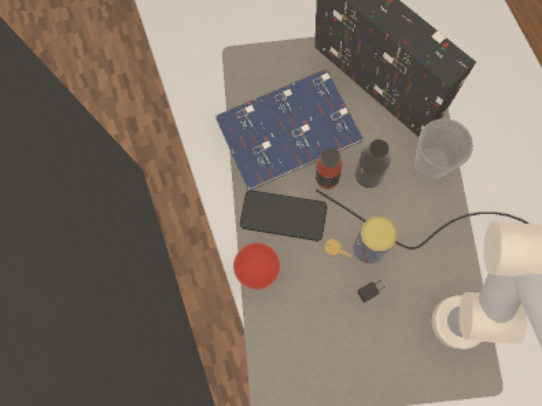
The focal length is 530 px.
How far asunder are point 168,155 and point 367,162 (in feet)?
4.158

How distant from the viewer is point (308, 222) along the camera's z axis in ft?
3.003

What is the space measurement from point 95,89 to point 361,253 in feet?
5.140

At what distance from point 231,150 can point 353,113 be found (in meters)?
0.234

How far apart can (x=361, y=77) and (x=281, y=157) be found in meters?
0.204

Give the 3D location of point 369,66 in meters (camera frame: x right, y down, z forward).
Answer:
(0.168, -0.232, 0.897)

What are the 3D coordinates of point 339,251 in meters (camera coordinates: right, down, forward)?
(0.118, 0.083, 0.905)

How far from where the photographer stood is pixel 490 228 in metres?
0.629

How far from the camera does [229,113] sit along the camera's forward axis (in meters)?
0.971

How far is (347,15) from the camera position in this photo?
0.830 meters

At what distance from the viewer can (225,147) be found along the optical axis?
3.180 ft

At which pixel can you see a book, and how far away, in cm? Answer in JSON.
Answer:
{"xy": [287, 129], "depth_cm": 95.6}

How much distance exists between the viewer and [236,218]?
0.934 m

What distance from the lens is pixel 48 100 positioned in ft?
3.829

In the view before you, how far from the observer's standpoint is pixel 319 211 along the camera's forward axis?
919 millimetres

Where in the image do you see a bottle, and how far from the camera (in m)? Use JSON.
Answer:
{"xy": [328, 169], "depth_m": 0.849}
